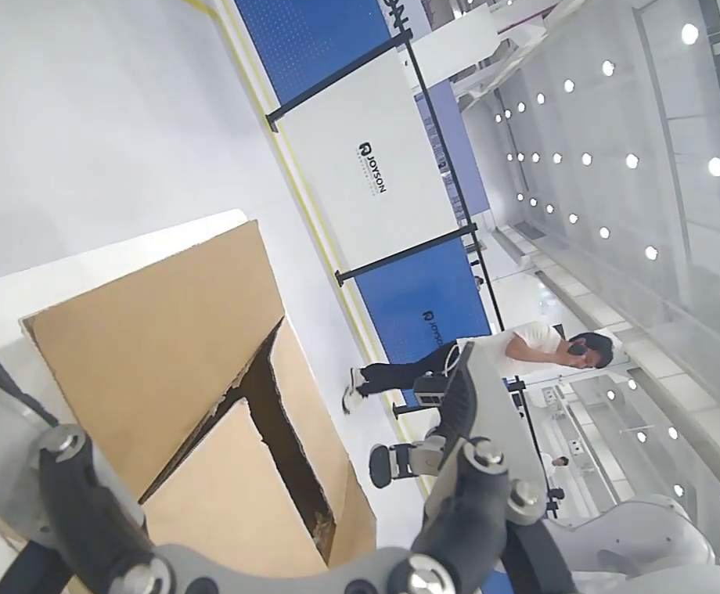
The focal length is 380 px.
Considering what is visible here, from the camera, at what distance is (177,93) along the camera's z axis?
6.160 feet

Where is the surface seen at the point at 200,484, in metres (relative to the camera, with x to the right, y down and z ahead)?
(-0.107, 0.128, 0.232)

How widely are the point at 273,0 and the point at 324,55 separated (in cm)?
53.0

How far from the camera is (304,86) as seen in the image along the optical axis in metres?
2.87

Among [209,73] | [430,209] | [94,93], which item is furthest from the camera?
[430,209]

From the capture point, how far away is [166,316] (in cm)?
23.2

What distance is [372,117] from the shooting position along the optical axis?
2.86 metres

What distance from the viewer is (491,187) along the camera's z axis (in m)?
8.48

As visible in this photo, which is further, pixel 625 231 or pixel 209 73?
pixel 625 231

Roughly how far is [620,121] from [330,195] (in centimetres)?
565.7

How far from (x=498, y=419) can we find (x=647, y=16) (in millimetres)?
7366

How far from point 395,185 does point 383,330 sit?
1211 mm

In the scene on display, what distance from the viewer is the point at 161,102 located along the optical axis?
5.626ft

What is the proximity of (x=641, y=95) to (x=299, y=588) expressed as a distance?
25.046ft

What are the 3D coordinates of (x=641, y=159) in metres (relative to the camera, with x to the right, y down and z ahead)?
(4.144, -2.030, 6.350)

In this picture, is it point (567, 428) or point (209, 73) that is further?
point (567, 428)

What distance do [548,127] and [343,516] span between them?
9.09 metres

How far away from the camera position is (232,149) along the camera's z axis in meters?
2.27

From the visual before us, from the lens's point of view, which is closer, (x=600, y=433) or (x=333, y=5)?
(x=333, y=5)

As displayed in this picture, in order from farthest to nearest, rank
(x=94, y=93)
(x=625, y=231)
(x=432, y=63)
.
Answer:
(x=625, y=231) → (x=432, y=63) → (x=94, y=93)

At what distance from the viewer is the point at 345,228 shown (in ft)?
10.41

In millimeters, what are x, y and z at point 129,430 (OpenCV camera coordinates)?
(-129, 75, 186)

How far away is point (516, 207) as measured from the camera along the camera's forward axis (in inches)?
337.36
